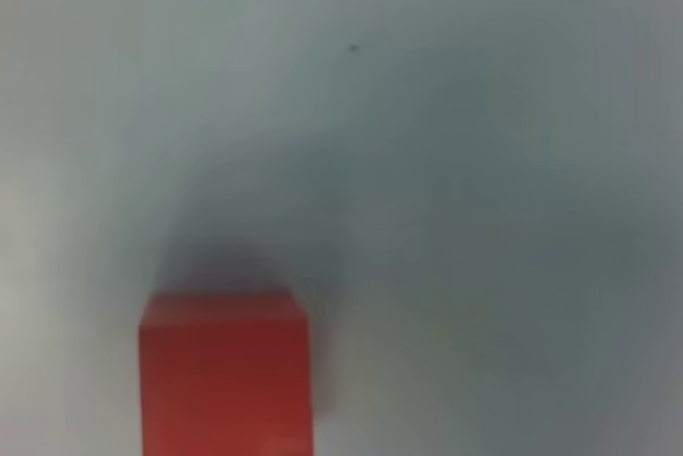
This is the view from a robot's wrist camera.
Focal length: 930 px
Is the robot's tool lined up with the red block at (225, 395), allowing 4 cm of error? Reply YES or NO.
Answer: NO
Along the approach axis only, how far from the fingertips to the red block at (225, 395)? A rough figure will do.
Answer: 8 cm
